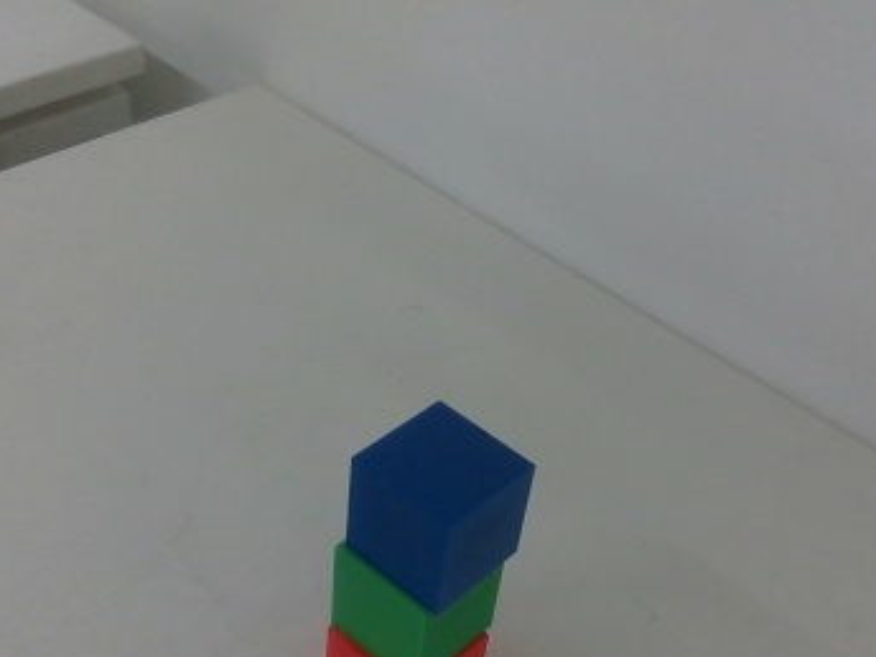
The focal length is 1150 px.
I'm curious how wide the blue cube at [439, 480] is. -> 2.8 inches
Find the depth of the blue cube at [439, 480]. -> 16.8 inches
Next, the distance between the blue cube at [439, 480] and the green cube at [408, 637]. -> 2.9 inches
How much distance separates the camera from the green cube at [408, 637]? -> 18.1 inches
